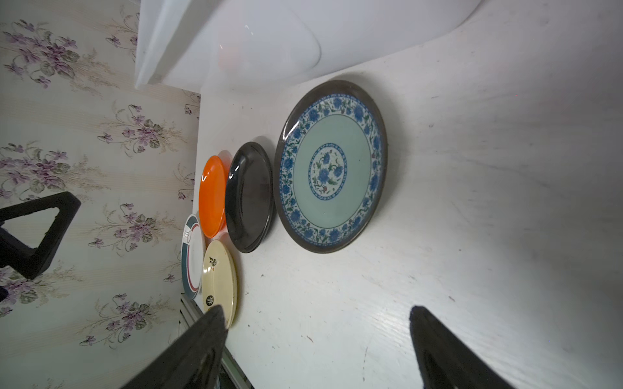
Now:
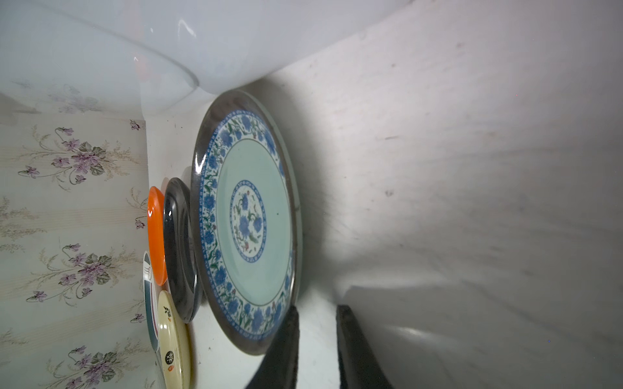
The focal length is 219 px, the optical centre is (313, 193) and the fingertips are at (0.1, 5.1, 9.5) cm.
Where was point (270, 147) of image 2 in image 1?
[358, 117]
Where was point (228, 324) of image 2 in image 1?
[307, 243]
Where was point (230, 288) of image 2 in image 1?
[304, 223]
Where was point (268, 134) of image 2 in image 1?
[359, 107]
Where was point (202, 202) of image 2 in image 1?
[282, 163]
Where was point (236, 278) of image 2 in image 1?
[310, 215]
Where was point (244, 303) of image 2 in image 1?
[319, 230]
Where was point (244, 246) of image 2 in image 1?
[322, 189]
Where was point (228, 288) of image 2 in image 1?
[303, 222]
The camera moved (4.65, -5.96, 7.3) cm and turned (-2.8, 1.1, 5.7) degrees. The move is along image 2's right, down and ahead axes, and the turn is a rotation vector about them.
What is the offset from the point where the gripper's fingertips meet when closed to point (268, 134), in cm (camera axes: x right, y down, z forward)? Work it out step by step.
Match in image 1: (359, 107)
Lens distortion: small
Corrected for the turn = (359, 107) rotated by (2.8, -1.1, -5.7) degrees = (346, 91)
Parallax in x = 346 - 268 = 78 px
Pixels from centre = 346 - 313 = 33 px
Depth = (focal length * move right - pixels from centre * move ahead) / parallax = (219 * 4.65 - 33 * 7.3) / 78 = (1018.35 - 240.9) / 78 = 777.45 / 78 = 10.0 cm
Right of the camera: about -2.0 cm
Down from the camera: about -2.5 cm
From the fingertips = (right, down, depth) - fingertips = (-2.0, -2.5, 10.0) - (0.1, 5.1, 9.5) = (-2.1, -7.6, 0.5) cm
Between the fingers? no
